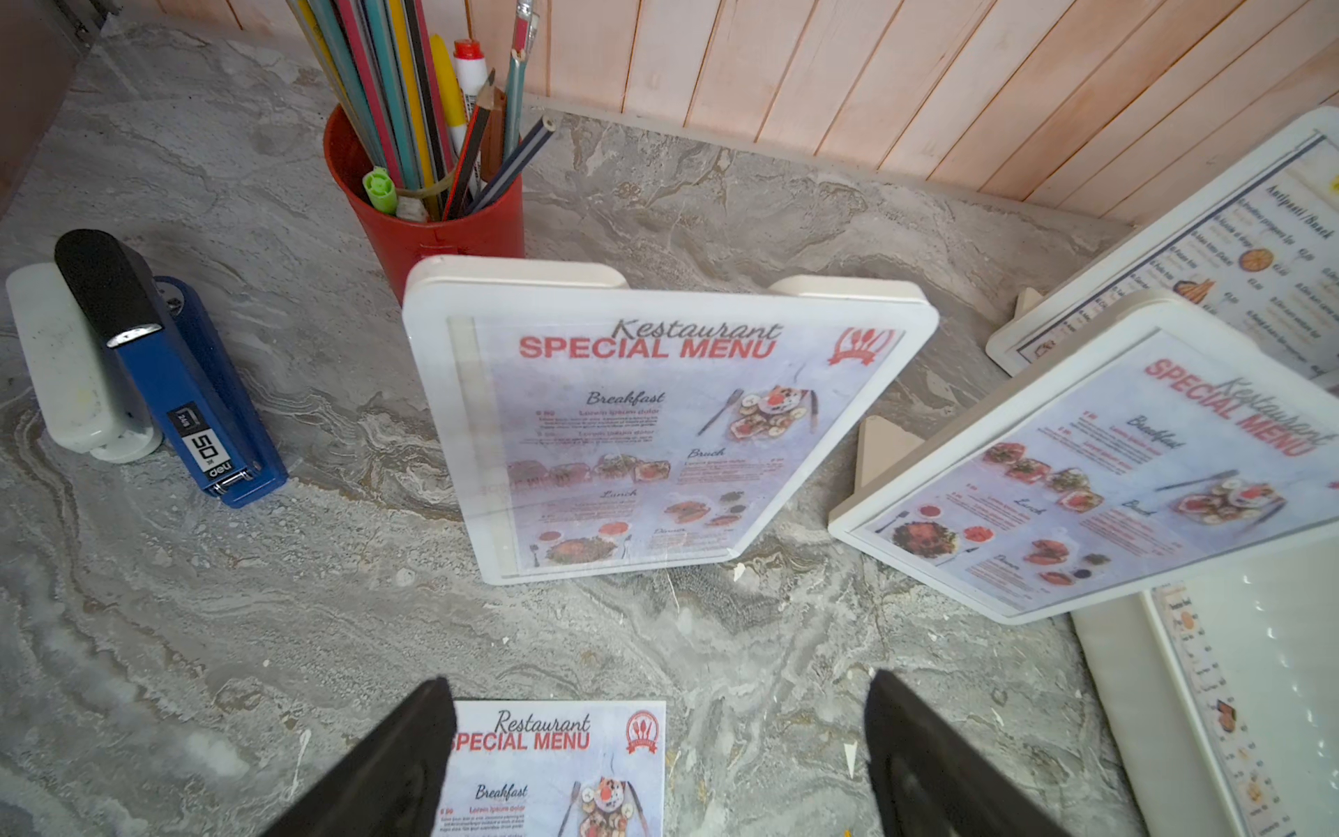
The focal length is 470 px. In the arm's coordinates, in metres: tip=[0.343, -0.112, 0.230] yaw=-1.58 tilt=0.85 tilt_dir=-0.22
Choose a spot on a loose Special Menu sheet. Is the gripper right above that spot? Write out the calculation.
Loose Special Menu sheet: pixel (557, 767)
Going straight down, the gripper lands at: (580, 642)
Error right in the image ≈ -0.009 m
Error up in the image ≈ -0.061 m
Image right, in the arm's axes = (cos(yaw), sin(yaw)) = (cos(-1.58), sin(-1.58)) = (-0.009, -1.000)
Image up, in the arm's axes = (-sin(yaw), cos(yaw)) = (1.000, -0.009)
Move = error right × image right + error up × image up = -0.009 × (-0.009, -1.000) + (-0.061) × (1.000, -0.009) = (-0.061, 0.010) m
New position = tip + move = (0.343, -0.112) + (-0.061, 0.010) = (0.282, -0.102) m
Length of the move = √((-0.061)² + 0.010²) = 0.062 m
Lined up (within 0.02 m)? 0.062 ≥ 0.02, so no
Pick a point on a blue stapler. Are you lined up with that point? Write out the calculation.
Blue stapler: pixel (190, 407)
Going straight down, the gripper lands at: (580, 642)
Error right in the image ≈ -0.211 m
Error up in the image ≈ 0.111 m
Image right, in the arm's axes = (cos(yaw), sin(yaw)) = (cos(-1.58), sin(-1.58)) = (-0.009, -1.000)
Image up, in the arm's axes = (-sin(yaw), cos(yaw)) = (1.000, -0.009)
Move = error right × image right + error up × image up = -0.211 × (-0.009, -1.000) + 0.111 × (1.000, -0.009) = (0.113, 0.210) m
New position = tip + move = (0.343, -0.112) + (0.113, 0.210) = (0.456, 0.098) m
Length of the move = √(0.113² + 0.210²) = 0.238 m
Lined up (within 0.02 m)? 0.238 ≥ 0.02, so no
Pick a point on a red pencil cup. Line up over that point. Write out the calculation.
Red pencil cup: pixel (436, 233)
Going straight down, the gripper lands at: (580, 642)
Error right in the image ≈ -0.088 m
Error up in the image ≈ 0.180 m
Image right, in the arm's axes = (cos(yaw), sin(yaw)) = (cos(-1.58), sin(-1.58)) = (-0.009, -1.000)
Image up, in the arm's axes = (-sin(yaw), cos(yaw)) = (1.000, -0.009)
Move = error right × image right + error up × image up = -0.088 × (-0.009, -1.000) + 0.180 × (1.000, -0.009) = (0.181, 0.086) m
New position = tip + move = (0.343, -0.112) + (0.181, 0.086) = (0.524, -0.026) m
Length of the move = √(0.181² + 0.086²) = 0.200 m
Lined up already (within 0.02 m)? 0.200 ≥ 0.02, so no
